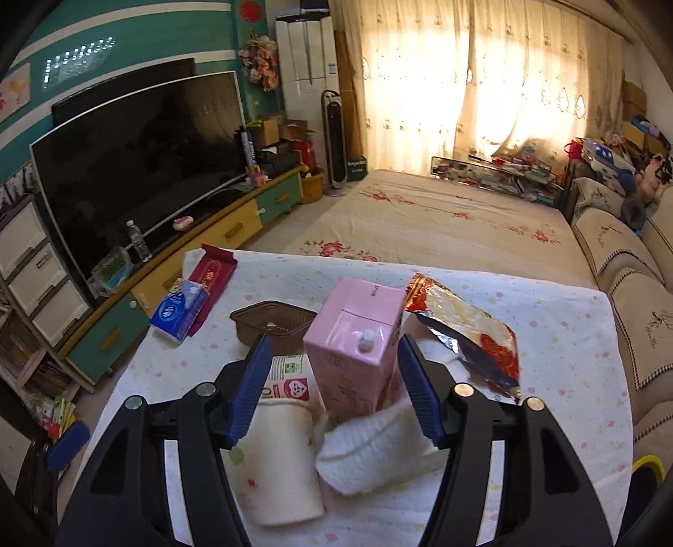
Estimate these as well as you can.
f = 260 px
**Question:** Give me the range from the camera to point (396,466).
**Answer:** About 4.0 in.

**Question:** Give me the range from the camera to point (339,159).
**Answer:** About 84.2 in.

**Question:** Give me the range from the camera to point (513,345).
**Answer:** About 6.0 in.

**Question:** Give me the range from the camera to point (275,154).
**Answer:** About 66.8 in.

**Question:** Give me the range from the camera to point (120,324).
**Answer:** About 36.7 in.

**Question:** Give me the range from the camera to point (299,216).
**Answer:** About 76.6 in.

